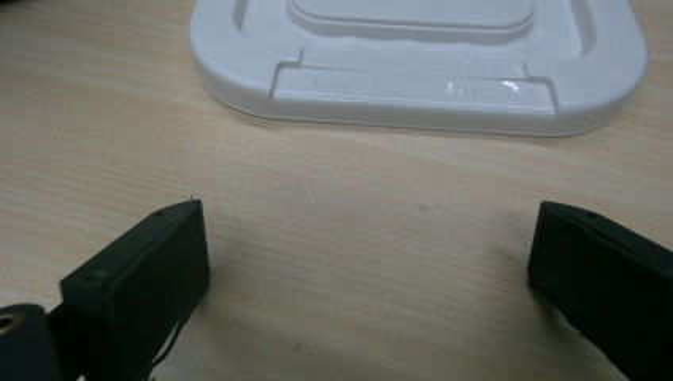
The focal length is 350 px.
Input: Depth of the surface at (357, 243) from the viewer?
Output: ~10 centimetres.
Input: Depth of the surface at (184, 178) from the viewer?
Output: ~11 centimetres.
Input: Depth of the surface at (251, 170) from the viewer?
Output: ~11 centimetres.
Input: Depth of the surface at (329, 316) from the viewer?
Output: ~9 centimetres.
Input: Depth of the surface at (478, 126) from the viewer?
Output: ~12 centimetres.
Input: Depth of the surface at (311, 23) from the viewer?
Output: ~13 centimetres.
